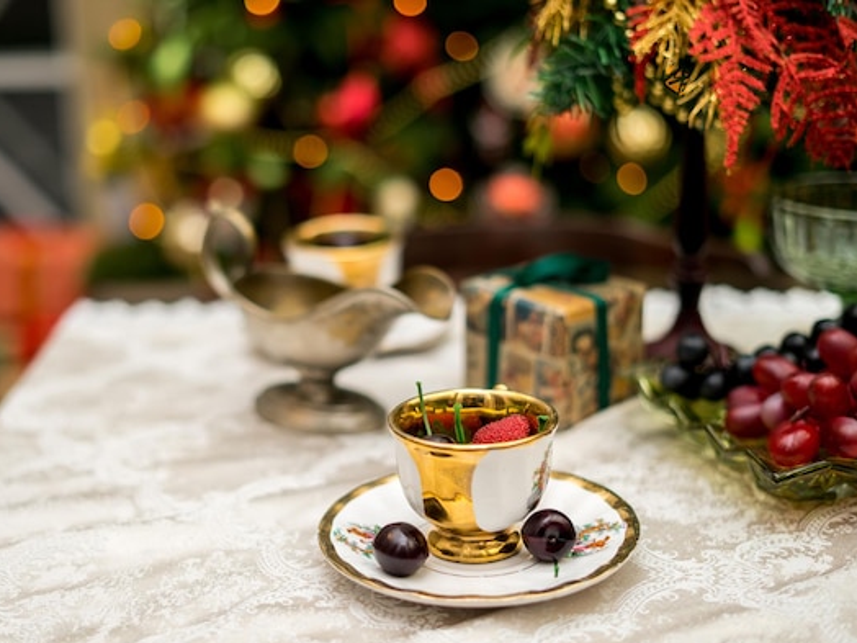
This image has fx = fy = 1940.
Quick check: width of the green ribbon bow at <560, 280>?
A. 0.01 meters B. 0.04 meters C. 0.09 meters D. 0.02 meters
C
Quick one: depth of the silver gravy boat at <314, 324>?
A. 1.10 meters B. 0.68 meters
A
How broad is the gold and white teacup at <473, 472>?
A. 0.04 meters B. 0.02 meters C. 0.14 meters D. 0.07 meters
D
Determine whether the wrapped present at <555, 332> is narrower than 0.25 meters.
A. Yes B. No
A
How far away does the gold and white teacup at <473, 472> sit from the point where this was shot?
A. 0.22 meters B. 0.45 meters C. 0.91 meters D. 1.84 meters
C
